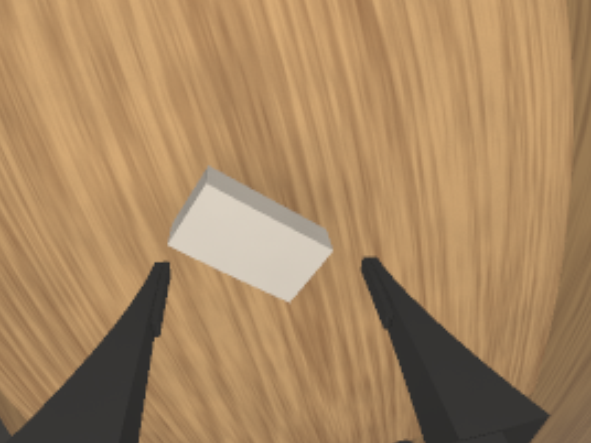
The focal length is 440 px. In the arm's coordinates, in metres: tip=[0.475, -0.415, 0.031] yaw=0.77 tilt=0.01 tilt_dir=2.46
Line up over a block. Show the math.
Block: at (250, 236)
Spot straight below the gripper: (257, 185)
Gap right in the image ~ -0.004 m
Gap up in the image ~ -0.016 m
Image right, in the arm's axes = (cos(yaw), sin(yaw)) = (cos(0.77), sin(0.77)) = (0.718, 0.696)
Image up, in the arm's axes = (-sin(yaw), cos(yaw)) = (-0.696, 0.718)
Move = gap right * image right + gap up * image up = -0.004 * (0.718, 0.696) + (-0.016) * (-0.696, 0.718) = (0.008, -0.014) m
Goal = tip + move = (0.475, -0.415) + (0.008, -0.014) = (0.483, -0.429) m
Length of the move = sqrt(0.008**2 + (-0.014)**2) = 0.016 m
Lined up already (within 0.02 m)? 0.016 < 0.02, so yes
